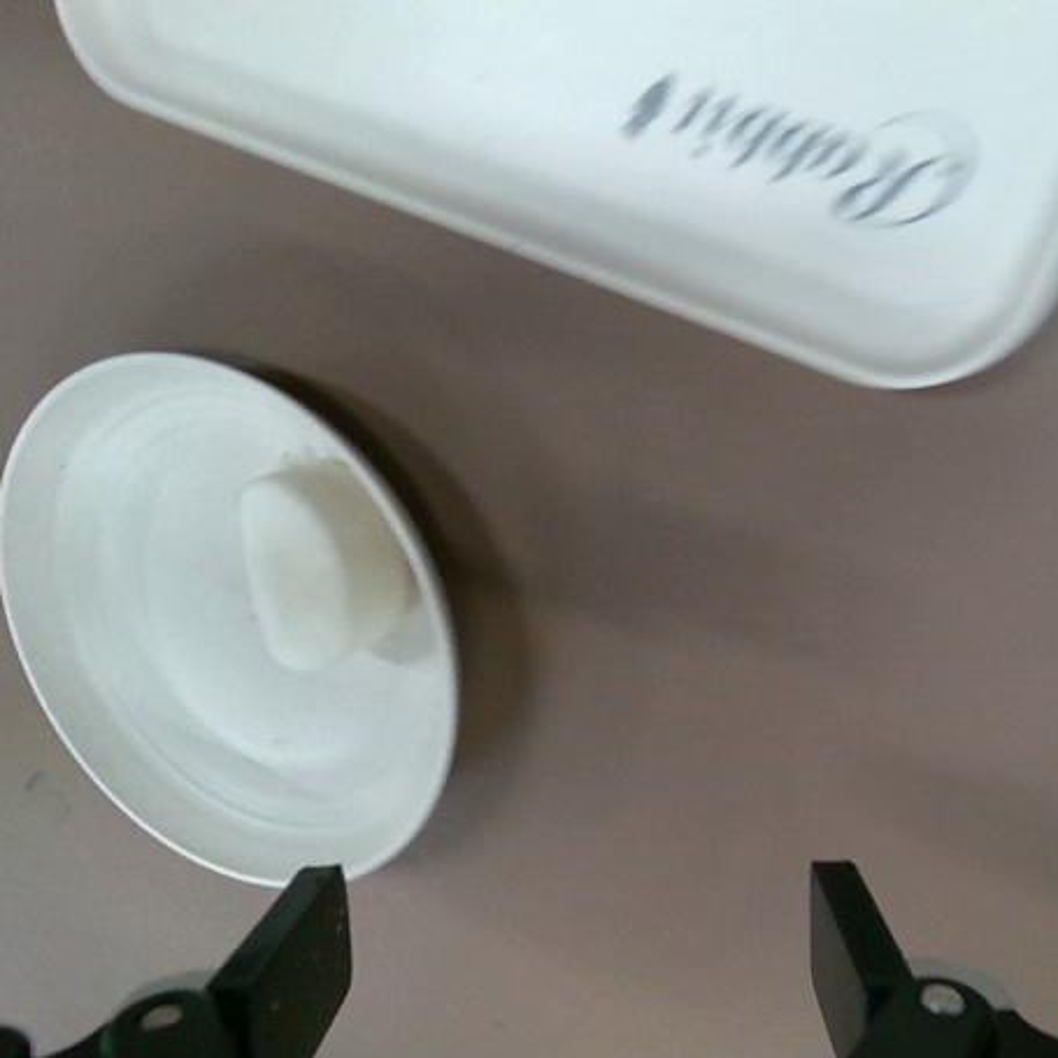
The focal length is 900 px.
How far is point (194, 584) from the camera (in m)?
0.339
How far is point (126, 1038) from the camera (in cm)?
10.3
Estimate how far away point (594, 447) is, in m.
0.271
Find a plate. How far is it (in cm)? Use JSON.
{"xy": [268, 768], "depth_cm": 35.3}
